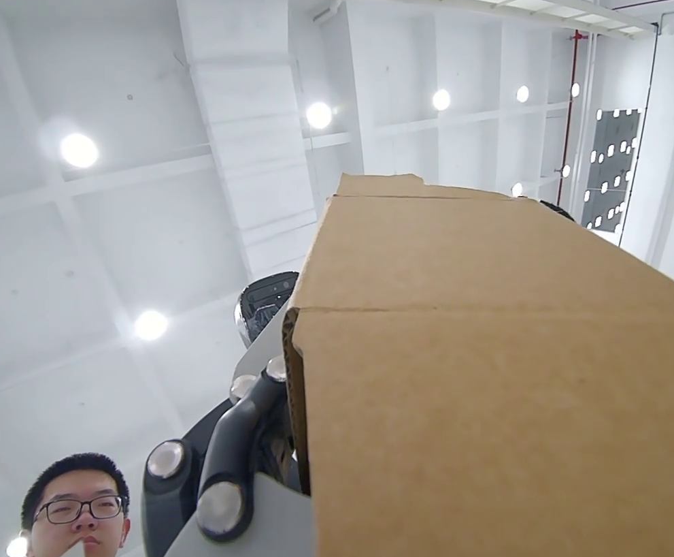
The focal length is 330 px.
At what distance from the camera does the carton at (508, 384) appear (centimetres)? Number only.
6
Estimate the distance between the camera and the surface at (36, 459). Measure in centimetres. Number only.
357
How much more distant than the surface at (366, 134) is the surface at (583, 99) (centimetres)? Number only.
145
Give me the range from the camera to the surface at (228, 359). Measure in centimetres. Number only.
445
